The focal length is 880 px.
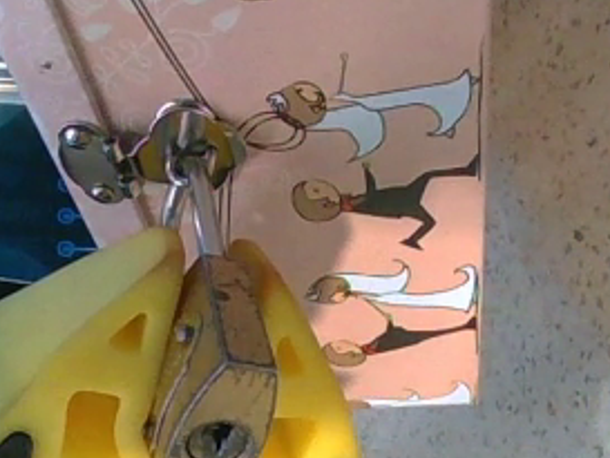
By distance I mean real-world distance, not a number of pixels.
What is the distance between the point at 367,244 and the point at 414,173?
19mm

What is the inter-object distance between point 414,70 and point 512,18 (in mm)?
165

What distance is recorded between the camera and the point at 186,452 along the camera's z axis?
117 millimetres

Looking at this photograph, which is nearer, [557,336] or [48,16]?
[48,16]

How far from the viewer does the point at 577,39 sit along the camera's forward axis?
27.2cm

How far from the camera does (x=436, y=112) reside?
160mm

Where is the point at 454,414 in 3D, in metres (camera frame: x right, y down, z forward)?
(0.054, 0.068, 0.327)

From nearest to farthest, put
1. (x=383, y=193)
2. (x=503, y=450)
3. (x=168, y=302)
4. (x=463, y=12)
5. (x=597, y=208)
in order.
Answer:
(x=168, y=302) < (x=463, y=12) < (x=383, y=193) < (x=597, y=208) < (x=503, y=450)

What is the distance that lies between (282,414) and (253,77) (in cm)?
5.9

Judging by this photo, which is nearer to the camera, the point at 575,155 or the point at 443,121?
the point at 443,121

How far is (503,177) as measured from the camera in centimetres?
30.6

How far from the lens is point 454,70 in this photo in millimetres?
155

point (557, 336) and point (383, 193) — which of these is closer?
point (383, 193)

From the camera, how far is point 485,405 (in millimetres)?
307

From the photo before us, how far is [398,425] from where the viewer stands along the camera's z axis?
0.38 metres

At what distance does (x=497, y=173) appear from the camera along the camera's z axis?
31.1 centimetres

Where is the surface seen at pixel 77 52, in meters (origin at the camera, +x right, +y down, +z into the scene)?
(-0.040, -0.031, 0.154)

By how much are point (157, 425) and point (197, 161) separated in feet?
0.19

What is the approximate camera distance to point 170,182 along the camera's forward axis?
0.551ft

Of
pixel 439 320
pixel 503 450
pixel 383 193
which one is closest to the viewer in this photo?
pixel 383 193

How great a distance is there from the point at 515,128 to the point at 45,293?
0.670ft

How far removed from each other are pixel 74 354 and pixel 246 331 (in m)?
0.03

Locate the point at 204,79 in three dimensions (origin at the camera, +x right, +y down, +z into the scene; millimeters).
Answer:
(-18, -26, 157)
